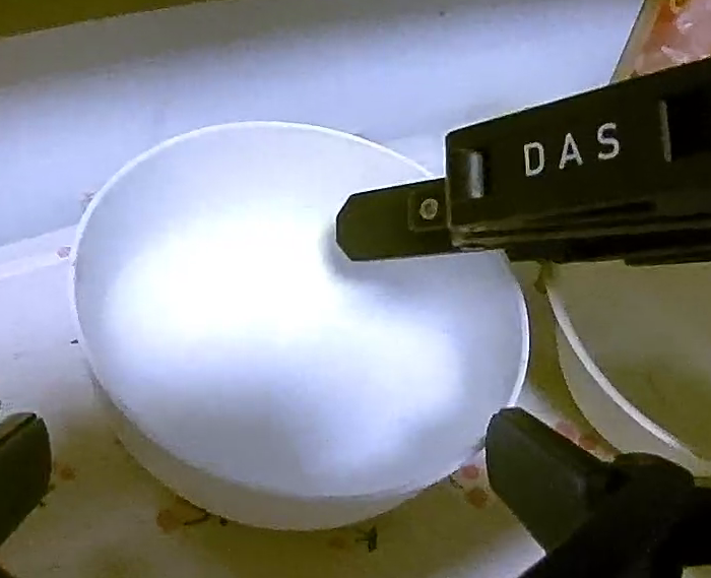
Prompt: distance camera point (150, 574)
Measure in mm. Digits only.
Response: 166

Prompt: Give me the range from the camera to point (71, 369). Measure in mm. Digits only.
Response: 197

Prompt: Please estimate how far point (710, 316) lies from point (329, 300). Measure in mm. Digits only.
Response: 142

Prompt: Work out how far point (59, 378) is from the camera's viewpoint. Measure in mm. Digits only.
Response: 194

